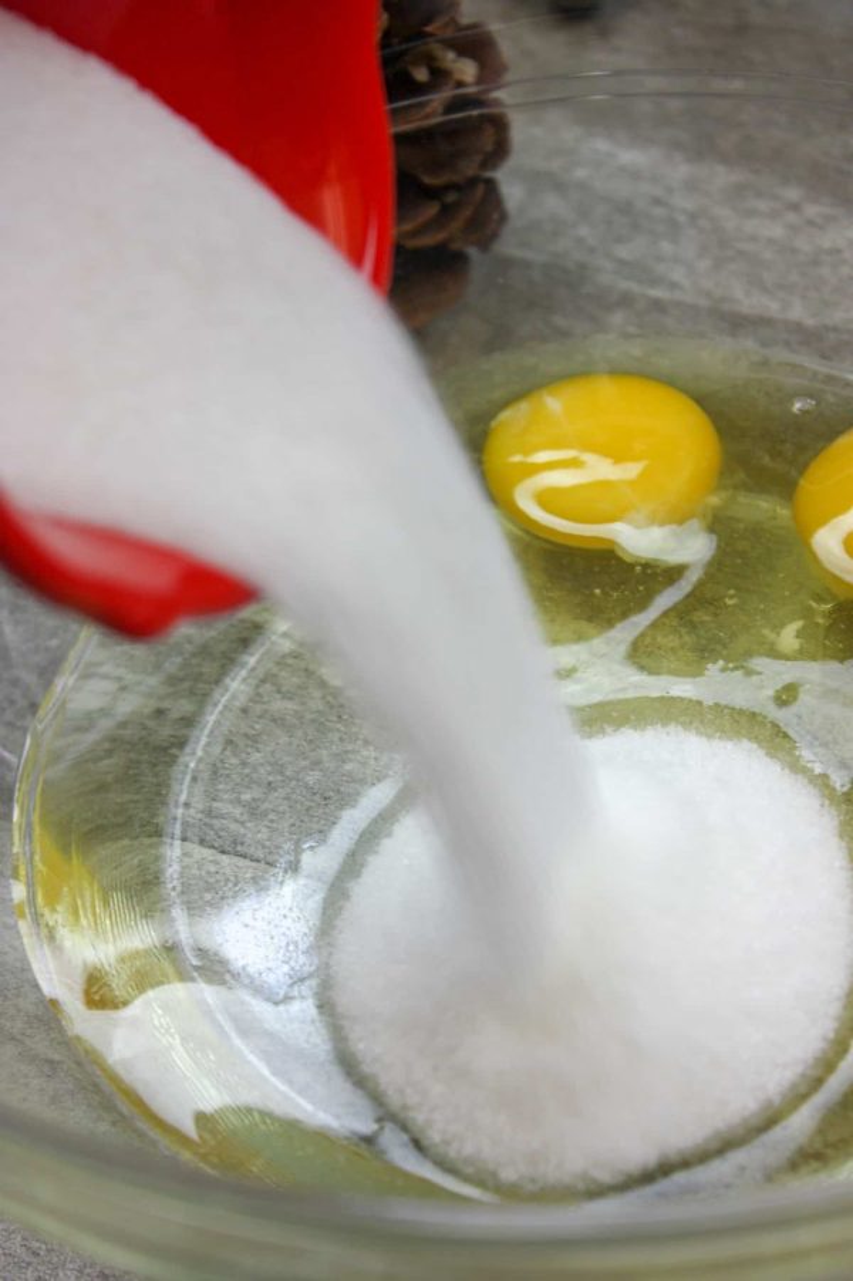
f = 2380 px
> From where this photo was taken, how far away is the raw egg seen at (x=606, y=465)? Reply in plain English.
40.2 centimeters or so.
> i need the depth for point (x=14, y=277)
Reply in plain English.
Close to 31.2 centimeters.
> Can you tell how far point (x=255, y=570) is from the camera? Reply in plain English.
Point (x=255, y=570) sits about 31.1 centimeters away.
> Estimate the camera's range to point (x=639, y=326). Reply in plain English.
It's about 42.2 centimeters away.
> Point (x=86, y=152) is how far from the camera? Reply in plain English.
It's roughly 32.2 centimeters from the lens.
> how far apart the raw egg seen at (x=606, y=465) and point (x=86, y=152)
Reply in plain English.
11.6 centimeters
